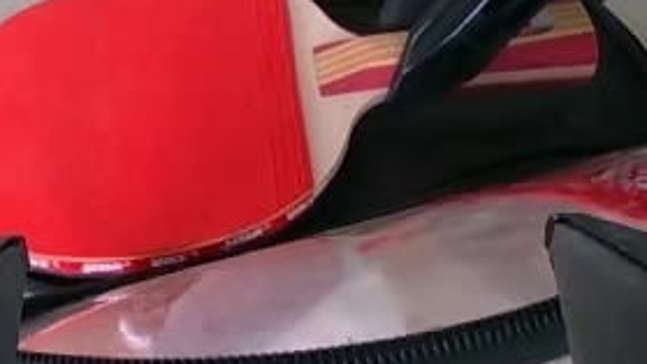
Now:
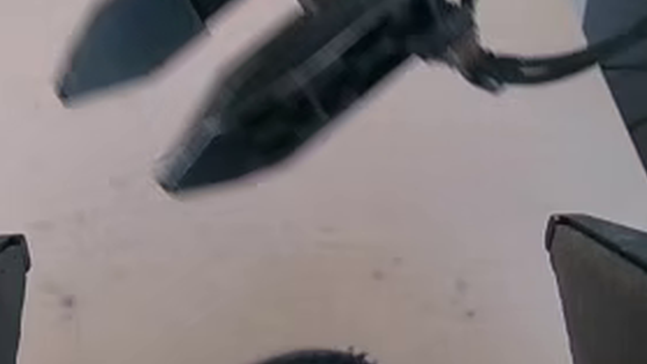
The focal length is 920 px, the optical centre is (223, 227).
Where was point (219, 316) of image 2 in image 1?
out of view
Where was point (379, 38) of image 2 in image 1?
moved
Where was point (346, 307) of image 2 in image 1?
out of view
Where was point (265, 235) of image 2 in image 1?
out of view
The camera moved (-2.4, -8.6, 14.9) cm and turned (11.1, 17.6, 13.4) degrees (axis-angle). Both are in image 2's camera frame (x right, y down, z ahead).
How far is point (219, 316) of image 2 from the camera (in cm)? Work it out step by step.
Same point in image 1: out of view, so can't triangulate
Depth ≈ 33.5 cm
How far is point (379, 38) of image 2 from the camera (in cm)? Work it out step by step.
Same point in image 1: it moved, so can't triangulate
Depth ≈ 22.6 cm
